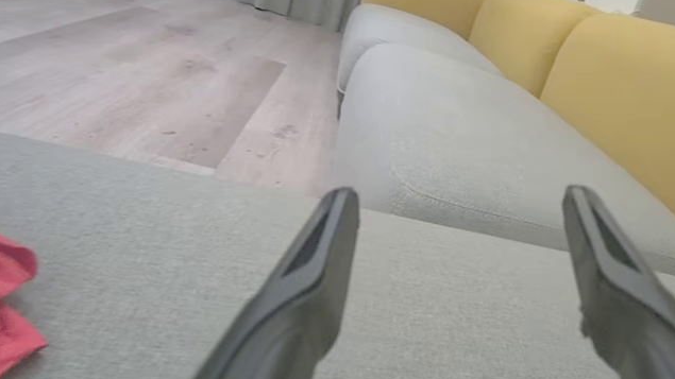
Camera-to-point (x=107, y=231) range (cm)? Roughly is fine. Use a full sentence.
The camera is separated from point (x=107, y=231) by 34 centimetres.
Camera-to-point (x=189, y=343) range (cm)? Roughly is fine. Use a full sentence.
The camera is separated from point (x=189, y=343) by 27 centimetres.
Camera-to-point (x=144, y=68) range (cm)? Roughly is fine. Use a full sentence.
The camera is separated from point (x=144, y=68) by 181 centimetres.
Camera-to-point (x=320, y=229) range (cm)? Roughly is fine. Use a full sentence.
The camera is separated from point (x=320, y=229) by 10 centimetres.
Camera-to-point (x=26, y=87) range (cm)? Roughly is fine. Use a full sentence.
The camera is separated from point (x=26, y=87) by 143 centimetres.
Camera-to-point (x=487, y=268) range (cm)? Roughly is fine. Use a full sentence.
The camera is separated from point (x=487, y=268) by 40 centimetres.
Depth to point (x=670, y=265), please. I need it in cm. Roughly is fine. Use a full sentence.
The photo places point (x=670, y=265) at a depth of 64 centimetres.
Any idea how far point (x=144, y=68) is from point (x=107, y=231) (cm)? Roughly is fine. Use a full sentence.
As the crow flies, point (x=144, y=68) to point (x=107, y=231) is 160 centimetres.
